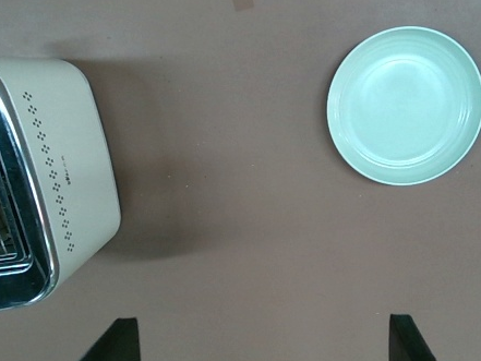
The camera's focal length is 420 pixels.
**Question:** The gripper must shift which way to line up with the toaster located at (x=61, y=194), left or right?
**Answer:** left

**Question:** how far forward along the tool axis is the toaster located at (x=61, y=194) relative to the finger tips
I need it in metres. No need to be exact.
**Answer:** 0.27 m

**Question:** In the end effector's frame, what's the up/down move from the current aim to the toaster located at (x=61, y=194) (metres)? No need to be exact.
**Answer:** 0.01 m up

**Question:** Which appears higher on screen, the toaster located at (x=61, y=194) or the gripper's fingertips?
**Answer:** the toaster located at (x=61, y=194)

